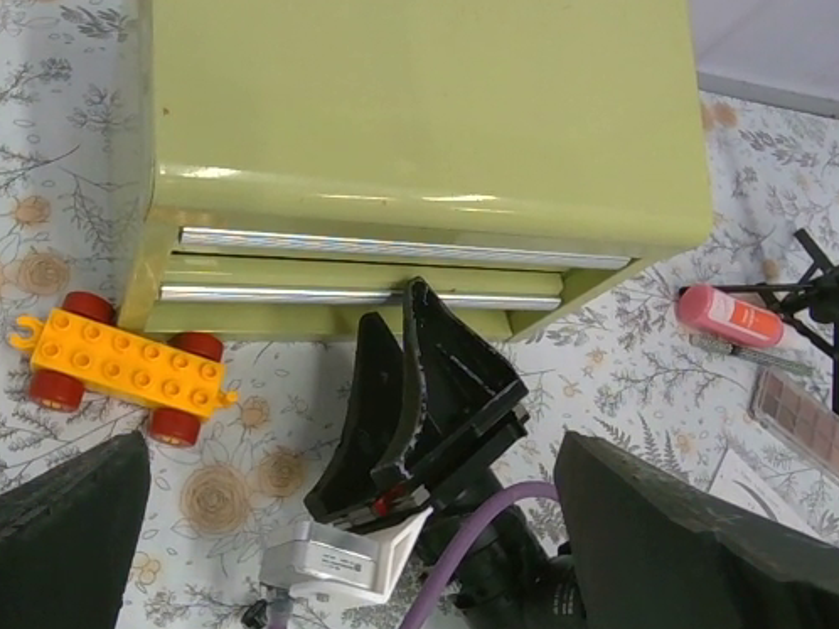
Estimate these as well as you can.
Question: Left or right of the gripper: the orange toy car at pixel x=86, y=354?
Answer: Looks like left.

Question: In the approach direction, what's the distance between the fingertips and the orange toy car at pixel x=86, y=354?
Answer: Still 161 millimetres.

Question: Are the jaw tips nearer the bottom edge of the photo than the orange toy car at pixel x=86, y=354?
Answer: Yes.

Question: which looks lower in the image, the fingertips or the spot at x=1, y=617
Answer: In the image, the spot at x=1, y=617 appears lower than the fingertips.

